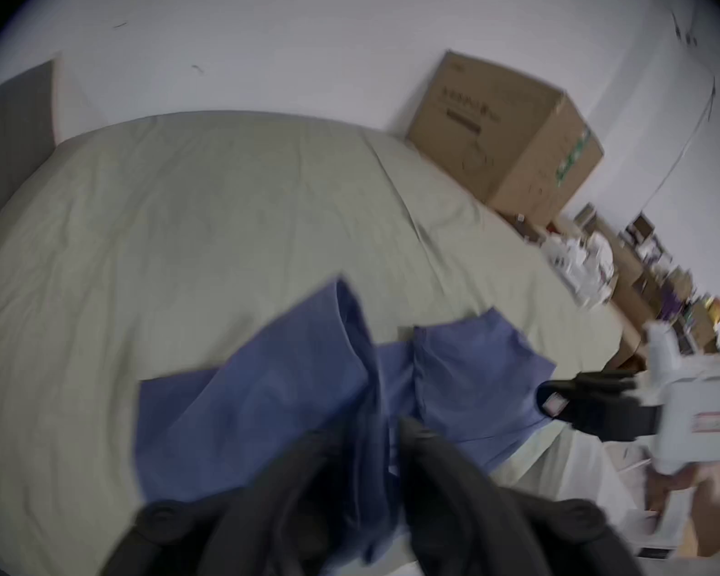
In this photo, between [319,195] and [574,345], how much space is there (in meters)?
0.600

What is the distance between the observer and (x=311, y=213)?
401 mm

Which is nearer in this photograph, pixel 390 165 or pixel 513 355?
pixel 513 355

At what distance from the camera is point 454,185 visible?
0.782 metres

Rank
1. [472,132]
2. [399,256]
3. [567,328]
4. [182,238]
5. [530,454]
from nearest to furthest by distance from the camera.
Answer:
1. [530,454]
2. [182,238]
3. [399,256]
4. [567,328]
5. [472,132]

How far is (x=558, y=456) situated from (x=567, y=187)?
1028 mm

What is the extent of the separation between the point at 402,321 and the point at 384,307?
28 millimetres

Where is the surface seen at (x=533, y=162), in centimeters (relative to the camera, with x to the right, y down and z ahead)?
(54.8, -42.0, 65.6)

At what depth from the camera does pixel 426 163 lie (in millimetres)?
857

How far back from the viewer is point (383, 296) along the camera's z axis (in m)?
0.324

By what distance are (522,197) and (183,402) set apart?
1036 mm

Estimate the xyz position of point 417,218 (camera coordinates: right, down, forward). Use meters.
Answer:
(0.113, -0.139, 0.500)

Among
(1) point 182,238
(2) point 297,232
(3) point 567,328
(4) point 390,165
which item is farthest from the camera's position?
(4) point 390,165

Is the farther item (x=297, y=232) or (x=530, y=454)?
(x=297, y=232)

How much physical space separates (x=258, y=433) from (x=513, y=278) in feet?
1.773

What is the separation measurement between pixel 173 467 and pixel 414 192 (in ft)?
2.132

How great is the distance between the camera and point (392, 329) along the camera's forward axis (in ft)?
0.963

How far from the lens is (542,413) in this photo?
190 millimetres

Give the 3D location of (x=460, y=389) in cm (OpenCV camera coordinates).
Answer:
(10.4, 10.4, 24.0)

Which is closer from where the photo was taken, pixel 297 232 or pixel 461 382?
pixel 461 382

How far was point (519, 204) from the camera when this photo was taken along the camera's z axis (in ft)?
2.646

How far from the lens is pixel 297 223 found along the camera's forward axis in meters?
0.374

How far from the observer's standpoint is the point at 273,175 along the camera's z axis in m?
0.453
